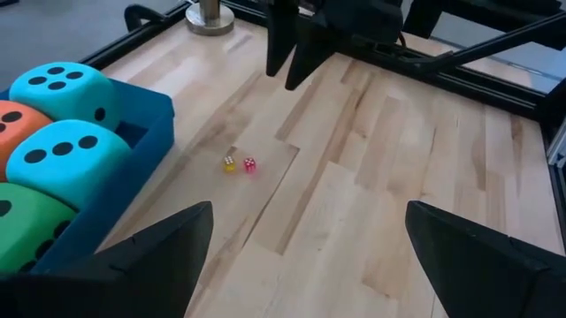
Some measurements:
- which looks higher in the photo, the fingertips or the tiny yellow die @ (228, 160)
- The tiny yellow die @ (228, 160) is higher in the photo.
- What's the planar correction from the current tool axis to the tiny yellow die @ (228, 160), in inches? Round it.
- Go 3 inches to the left and 3 inches down.
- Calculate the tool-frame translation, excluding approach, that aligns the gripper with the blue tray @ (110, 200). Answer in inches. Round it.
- In the gripper frame, pointing the fingers straight at the blue tray @ (110, 200) calls for a shift of 7 inches to the left and 3 inches down.
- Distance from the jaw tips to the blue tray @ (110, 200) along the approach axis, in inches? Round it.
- Approximately 6 inches.
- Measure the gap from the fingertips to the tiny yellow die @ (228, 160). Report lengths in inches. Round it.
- Around 11 inches, I'd say.
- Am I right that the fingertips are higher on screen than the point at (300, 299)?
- Yes.
